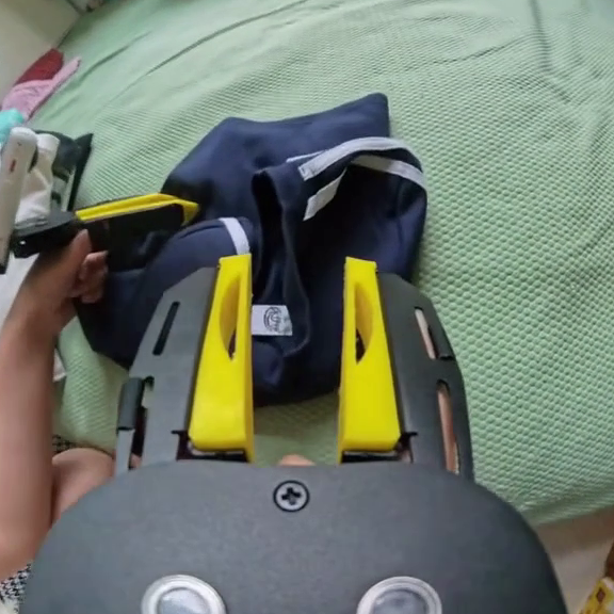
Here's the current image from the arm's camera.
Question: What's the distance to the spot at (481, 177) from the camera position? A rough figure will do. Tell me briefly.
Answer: About 23 centimetres.

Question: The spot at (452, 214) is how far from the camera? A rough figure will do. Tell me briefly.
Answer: About 23 centimetres from the camera.

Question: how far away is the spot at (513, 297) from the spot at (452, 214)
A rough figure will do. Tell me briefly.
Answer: Somewhere around 9 centimetres.

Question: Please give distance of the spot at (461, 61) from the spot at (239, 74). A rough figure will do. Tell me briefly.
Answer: I get 31 centimetres.

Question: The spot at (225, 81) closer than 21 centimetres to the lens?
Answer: no

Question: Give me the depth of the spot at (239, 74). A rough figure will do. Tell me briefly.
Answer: 34 centimetres or so.

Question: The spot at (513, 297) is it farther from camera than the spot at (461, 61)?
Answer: no

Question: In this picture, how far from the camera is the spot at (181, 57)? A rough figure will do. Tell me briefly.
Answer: 41 centimetres, roughly.

